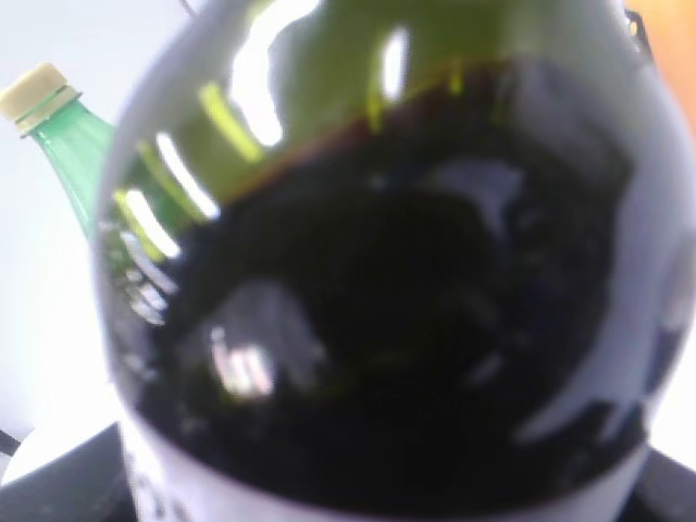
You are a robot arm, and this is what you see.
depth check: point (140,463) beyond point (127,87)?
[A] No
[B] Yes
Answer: A
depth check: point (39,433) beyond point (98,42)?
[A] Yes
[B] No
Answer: A
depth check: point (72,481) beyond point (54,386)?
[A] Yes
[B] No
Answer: B
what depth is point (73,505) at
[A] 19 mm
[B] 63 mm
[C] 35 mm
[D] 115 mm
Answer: B
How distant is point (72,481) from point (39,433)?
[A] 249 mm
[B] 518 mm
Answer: B
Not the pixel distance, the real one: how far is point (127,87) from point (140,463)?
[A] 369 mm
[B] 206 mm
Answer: A
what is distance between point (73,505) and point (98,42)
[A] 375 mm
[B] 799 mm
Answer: A
